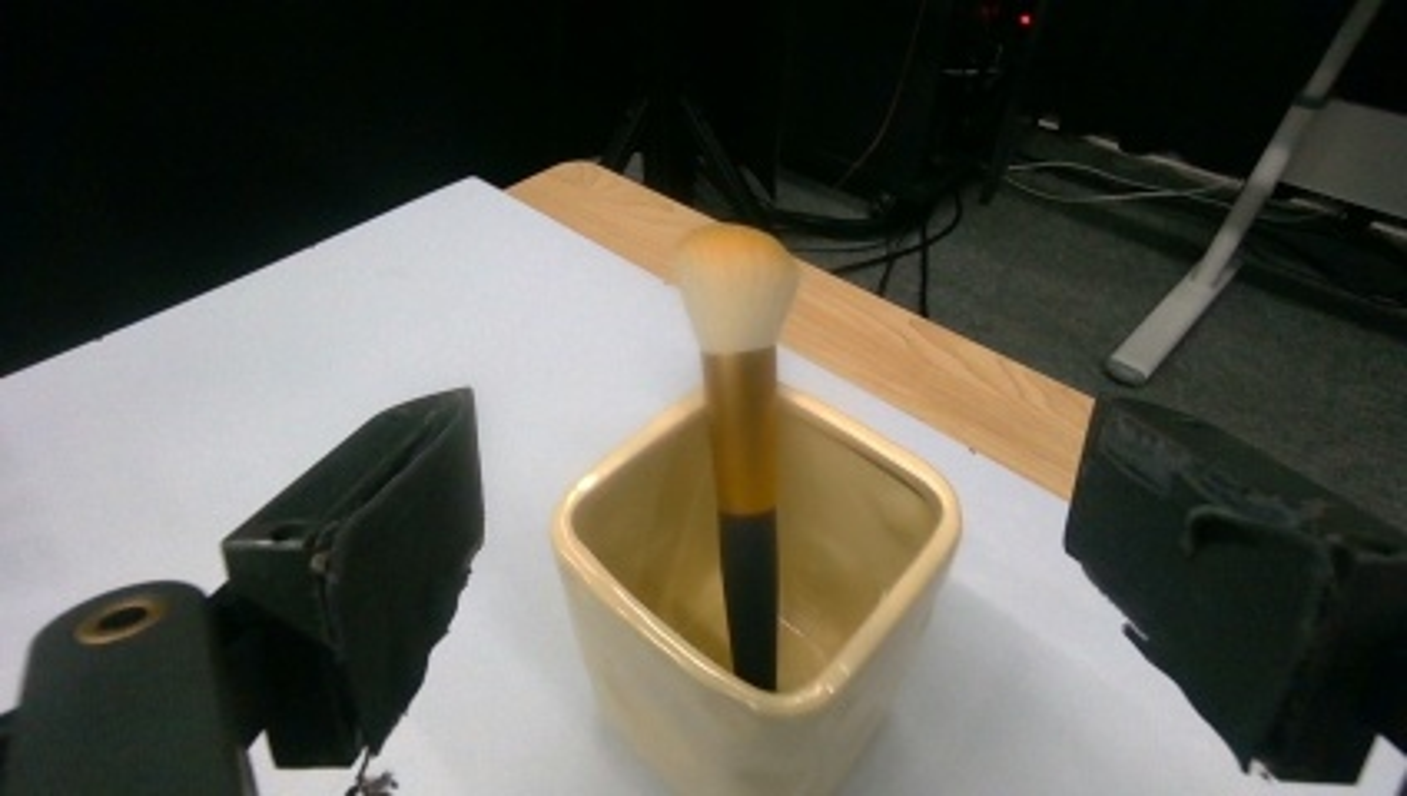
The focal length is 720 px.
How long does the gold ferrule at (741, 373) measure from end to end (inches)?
1.8
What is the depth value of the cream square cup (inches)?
6.1
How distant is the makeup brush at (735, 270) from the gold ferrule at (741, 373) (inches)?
1.1
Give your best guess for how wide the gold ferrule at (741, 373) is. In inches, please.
0.7
